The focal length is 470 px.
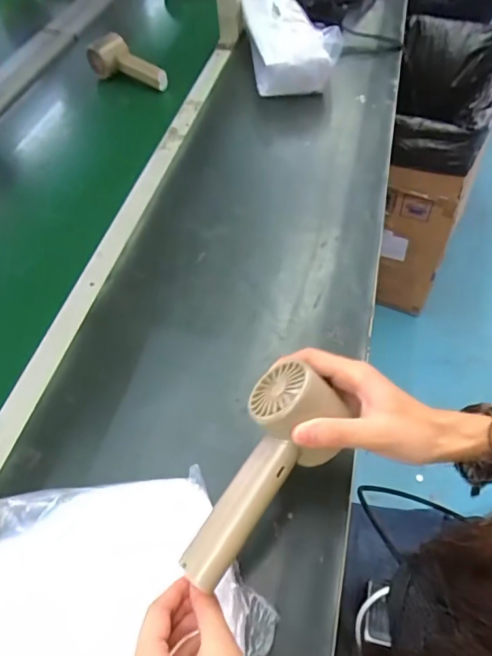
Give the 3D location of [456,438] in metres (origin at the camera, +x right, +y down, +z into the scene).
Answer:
(0.147, 0.077, 0.325)

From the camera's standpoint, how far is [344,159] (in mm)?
665

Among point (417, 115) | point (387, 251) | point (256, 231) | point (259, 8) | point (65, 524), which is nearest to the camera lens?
point (65, 524)

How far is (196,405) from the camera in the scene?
0.448 meters

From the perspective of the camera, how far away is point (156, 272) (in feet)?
1.779

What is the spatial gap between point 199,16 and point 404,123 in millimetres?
502

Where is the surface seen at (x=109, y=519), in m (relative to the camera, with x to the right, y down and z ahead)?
(-0.113, 0.159, 0.385)

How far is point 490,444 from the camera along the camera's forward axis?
32.3 centimetres

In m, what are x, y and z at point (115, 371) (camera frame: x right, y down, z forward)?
(-0.133, 0.044, 0.473)

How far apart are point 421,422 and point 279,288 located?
25.0 cm

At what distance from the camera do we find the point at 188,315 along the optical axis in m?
0.509

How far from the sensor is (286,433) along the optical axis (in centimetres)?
31.6

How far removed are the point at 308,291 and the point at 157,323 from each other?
17.3cm

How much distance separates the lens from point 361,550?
491 millimetres

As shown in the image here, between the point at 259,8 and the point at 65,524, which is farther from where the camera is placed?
the point at 259,8

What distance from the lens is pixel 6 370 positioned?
0.955 m

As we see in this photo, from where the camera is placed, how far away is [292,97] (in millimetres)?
758

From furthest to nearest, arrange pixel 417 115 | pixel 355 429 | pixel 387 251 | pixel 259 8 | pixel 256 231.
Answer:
pixel 387 251, pixel 417 115, pixel 259 8, pixel 256 231, pixel 355 429

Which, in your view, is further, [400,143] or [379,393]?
[400,143]

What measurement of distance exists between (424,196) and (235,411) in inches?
33.77

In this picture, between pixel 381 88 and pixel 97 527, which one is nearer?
pixel 97 527

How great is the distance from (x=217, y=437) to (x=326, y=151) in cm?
46.6

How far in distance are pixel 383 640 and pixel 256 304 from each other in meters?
0.327
